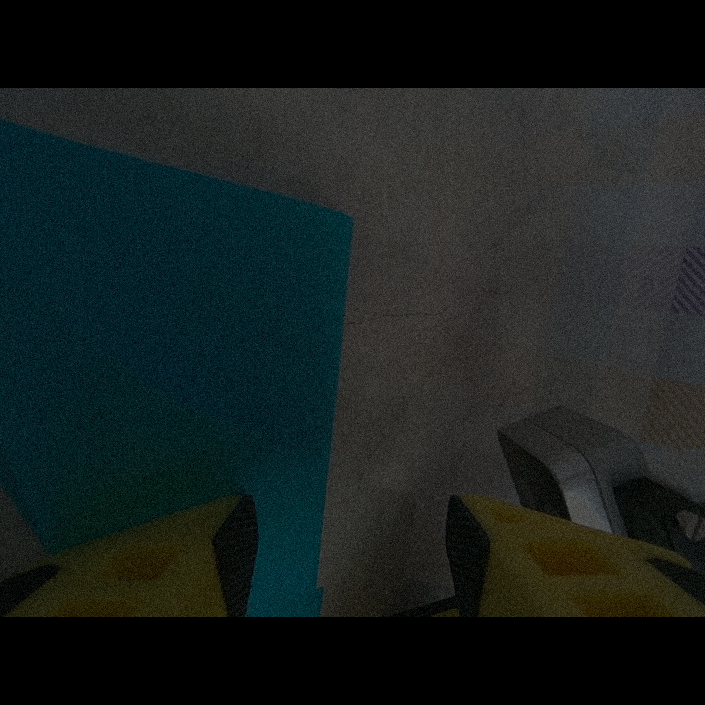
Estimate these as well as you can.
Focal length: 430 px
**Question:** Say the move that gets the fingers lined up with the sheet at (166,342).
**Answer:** It needs 3.2 cm left and 4.1 cm up.

